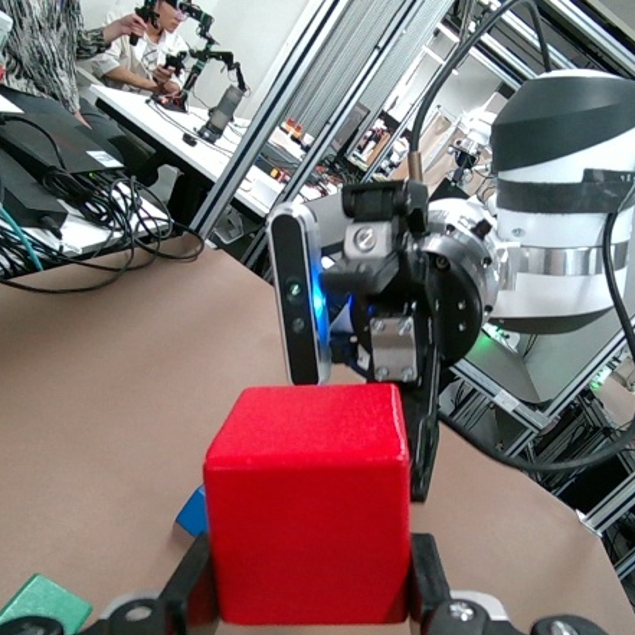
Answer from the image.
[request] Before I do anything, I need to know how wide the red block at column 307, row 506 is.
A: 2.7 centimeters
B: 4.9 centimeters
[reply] B
